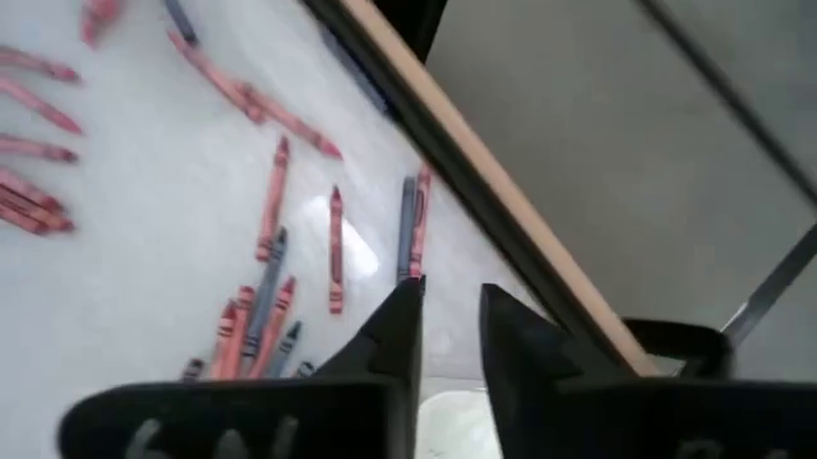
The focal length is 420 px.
[request] Suppose the dark blue-grey wax crayon at pixel <410, 184> stays put and the pink-red crayon at pixel <271, 214> gets nudged toward it. Seen from the camera, does the pink-red crayon at pixel <271, 214> slide right or left?
[reply] right
[request] Would a gripper moving from the dark blue-grey wax crayon at pixel <410, 184> to the pink-red crayon at pixel <271, 214> need to go rightward in the frame?
[reply] no
